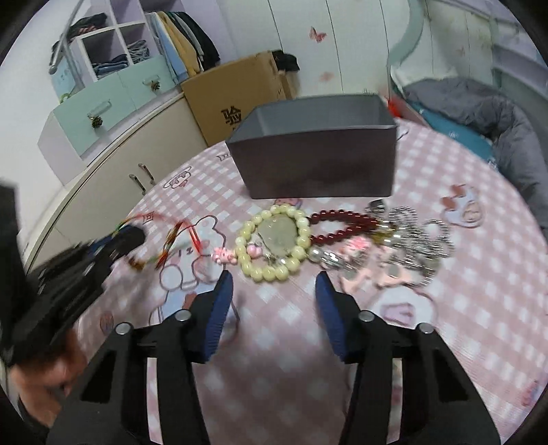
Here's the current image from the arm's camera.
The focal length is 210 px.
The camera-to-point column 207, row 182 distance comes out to 10.4 inches.
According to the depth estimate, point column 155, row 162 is 30.6 inches from the camera.
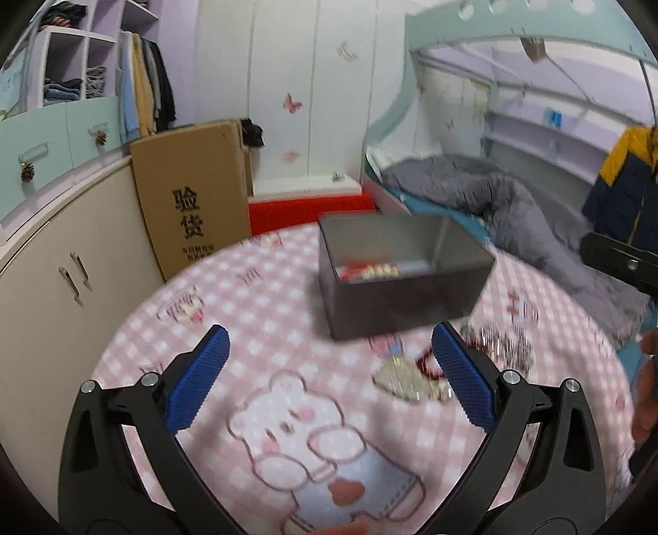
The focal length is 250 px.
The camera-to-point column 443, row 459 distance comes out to 4.4 inches.
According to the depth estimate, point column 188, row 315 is 8.2 inches from the camera.
